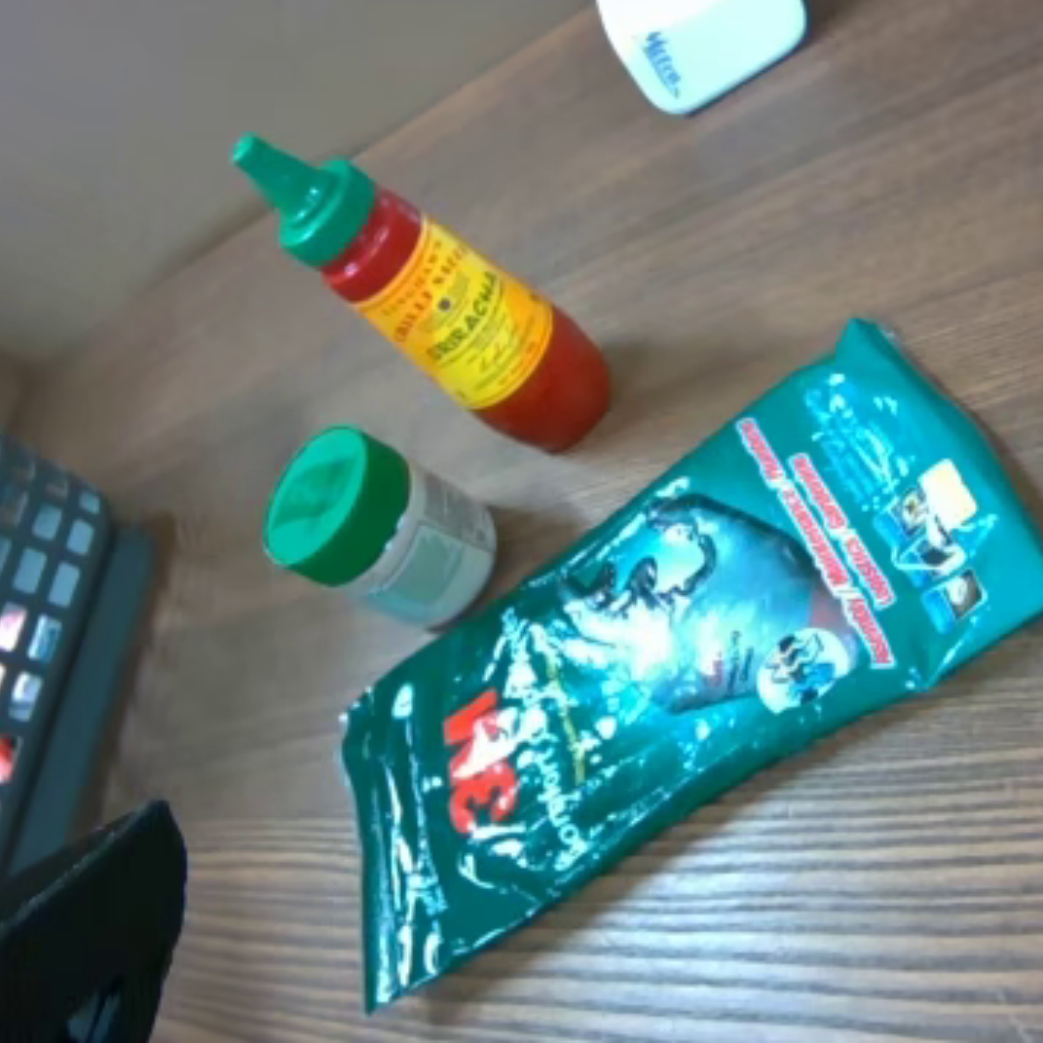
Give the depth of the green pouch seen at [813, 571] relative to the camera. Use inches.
Maybe 12.6 in.
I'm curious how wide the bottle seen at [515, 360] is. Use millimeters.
Just about 47 mm.
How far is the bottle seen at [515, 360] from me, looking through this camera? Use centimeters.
The camera is 39.3 cm from the bottle seen at [515, 360].
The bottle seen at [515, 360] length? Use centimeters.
I'd put the bottle seen at [515, 360] at 17.9 cm.
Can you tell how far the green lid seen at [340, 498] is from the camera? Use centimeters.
Somewhere near 38.1 cm.
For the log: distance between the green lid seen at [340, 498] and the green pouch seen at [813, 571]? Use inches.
About 7.5 in.
